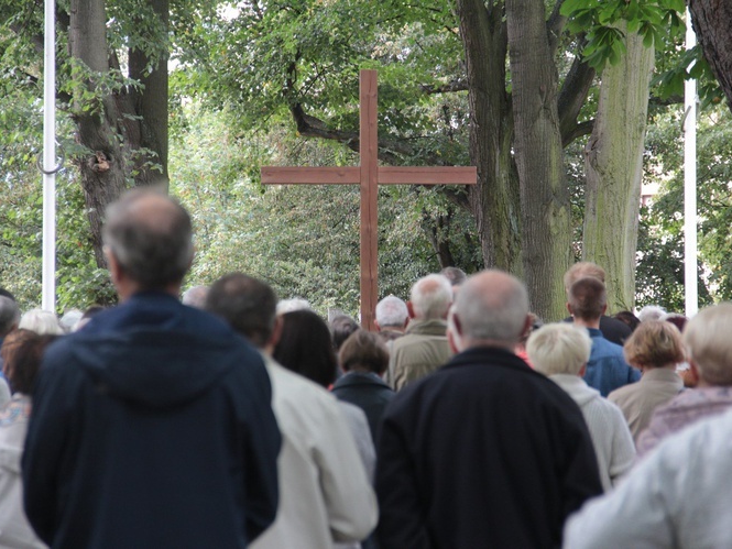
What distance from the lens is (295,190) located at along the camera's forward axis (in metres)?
60.3

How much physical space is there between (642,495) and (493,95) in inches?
988

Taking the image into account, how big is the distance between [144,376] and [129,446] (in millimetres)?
172

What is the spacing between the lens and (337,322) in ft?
40.8

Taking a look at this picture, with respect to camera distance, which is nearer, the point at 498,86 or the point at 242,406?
the point at 242,406

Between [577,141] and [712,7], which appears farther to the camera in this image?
[577,141]

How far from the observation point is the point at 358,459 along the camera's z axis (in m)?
6.83

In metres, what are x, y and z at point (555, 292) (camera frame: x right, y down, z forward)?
(2.13, 0.20, 25.71)

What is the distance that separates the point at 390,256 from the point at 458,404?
49339mm

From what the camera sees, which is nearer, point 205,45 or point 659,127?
point 205,45

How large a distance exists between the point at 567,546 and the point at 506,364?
3159mm

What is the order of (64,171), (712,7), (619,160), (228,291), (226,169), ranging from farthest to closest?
(226,169) > (64,171) > (619,160) > (712,7) > (228,291)

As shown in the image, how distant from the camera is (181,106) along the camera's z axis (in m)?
46.3

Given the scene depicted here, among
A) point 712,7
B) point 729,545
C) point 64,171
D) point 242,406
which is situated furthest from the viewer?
point 64,171

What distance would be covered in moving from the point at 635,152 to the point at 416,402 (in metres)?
21.9

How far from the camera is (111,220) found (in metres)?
5.47

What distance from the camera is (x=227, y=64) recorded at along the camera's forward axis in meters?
41.6

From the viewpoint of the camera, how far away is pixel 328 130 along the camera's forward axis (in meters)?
42.2

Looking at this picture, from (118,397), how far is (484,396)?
1.97 m

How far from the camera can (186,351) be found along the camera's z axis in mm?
5286

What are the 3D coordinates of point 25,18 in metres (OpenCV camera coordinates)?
(-4.91, -3.70, 32.98)

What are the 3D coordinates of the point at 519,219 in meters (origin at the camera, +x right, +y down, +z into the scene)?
(1.99, -0.72, 29.70)

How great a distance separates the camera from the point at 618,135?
28.4 metres
